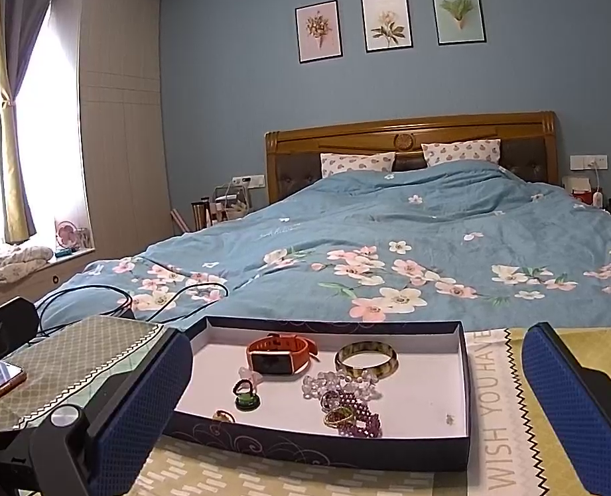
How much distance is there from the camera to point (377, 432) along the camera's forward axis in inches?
11.27

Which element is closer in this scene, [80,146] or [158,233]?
[80,146]

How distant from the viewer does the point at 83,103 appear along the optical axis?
225.4cm

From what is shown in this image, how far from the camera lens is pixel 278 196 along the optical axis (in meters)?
2.62

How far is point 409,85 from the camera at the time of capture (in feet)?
7.42

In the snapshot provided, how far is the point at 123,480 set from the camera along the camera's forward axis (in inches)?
2.76

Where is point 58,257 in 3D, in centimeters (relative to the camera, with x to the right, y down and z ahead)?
(-155.5, 8.6, 221.3)

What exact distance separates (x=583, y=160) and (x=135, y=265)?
2373 millimetres

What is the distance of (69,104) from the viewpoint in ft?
7.34

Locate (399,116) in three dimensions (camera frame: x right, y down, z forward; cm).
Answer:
(55.9, -79.8, 233.4)

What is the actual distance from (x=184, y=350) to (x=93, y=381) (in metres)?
0.37

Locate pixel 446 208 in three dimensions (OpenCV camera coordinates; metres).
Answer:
(0.590, -0.163, 1.637)

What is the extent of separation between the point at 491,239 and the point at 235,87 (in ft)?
7.17

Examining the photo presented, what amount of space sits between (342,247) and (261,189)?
1.85m

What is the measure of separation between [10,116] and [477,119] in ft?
9.49

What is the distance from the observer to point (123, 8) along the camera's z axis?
2424mm

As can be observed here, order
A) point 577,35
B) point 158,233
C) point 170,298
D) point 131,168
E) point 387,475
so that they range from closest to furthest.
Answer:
point 387,475 < point 170,298 < point 577,35 < point 131,168 < point 158,233

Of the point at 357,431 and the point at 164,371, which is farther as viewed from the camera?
the point at 357,431

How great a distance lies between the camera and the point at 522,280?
80.6 centimetres

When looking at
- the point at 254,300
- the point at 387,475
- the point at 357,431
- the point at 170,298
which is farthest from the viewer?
the point at 170,298

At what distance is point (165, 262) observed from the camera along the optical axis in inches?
49.68

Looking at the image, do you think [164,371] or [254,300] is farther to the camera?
[254,300]

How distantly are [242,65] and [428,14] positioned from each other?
1.31 meters
